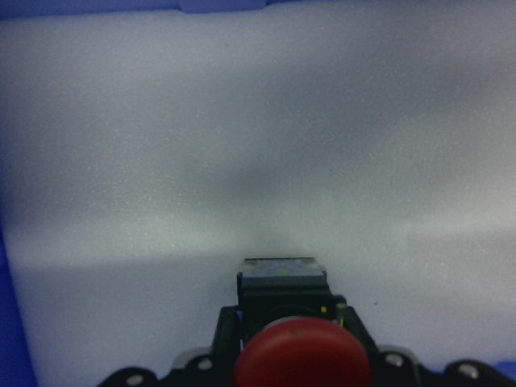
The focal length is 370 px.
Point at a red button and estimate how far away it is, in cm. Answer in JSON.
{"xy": [301, 352], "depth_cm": 11.2}
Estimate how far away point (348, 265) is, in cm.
19.7
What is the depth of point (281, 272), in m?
0.163
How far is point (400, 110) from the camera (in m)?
0.185
